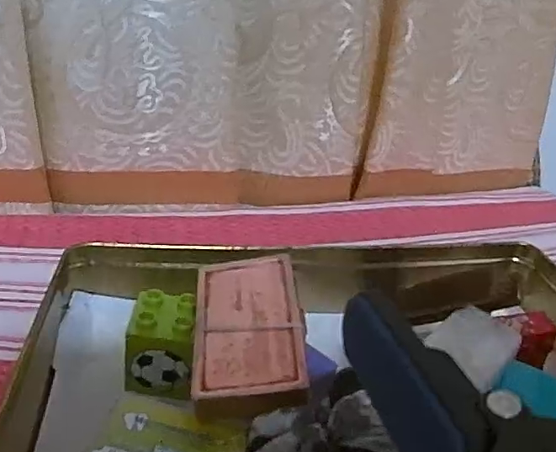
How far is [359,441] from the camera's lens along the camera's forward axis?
14.3 cm

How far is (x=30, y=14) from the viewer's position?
31.9cm

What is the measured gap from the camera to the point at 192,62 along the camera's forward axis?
0.36m

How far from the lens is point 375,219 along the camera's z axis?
449 millimetres

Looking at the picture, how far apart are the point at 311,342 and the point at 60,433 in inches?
5.51

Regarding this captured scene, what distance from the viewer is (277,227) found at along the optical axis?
41.6cm

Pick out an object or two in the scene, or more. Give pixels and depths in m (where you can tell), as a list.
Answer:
- gold metal tin (50,331)
- football (161,343): 0.212 m
- pink wooden-framed box (248,335): 0.199 m
- teal block (555,394)
- dark patterned pouch (345,449): 0.144 m
- red box (538,335): 0.245 m

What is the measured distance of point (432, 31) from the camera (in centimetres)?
41.2

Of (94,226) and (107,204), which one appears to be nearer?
(94,226)

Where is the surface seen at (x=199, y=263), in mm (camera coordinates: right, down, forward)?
(-41, 20, 272)

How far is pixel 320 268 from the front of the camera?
29.1cm

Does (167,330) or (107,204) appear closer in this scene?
(167,330)

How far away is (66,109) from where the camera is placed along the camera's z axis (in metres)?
0.36

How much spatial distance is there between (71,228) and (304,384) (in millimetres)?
255

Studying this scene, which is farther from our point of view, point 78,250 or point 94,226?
point 94,226

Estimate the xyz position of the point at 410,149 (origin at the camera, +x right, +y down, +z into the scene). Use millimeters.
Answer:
(127, -67, 474)

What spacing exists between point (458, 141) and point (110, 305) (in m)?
0.38

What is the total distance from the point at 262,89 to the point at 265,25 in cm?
5.3
